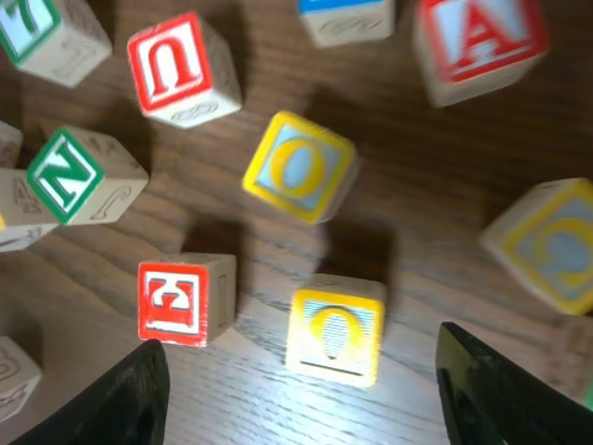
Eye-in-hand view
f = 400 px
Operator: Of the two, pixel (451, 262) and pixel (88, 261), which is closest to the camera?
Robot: pixel (451, 262)
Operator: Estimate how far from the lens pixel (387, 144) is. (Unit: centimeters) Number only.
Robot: 15.6
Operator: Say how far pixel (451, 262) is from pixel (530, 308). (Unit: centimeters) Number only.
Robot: 3.2
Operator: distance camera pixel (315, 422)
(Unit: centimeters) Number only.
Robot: 16.8
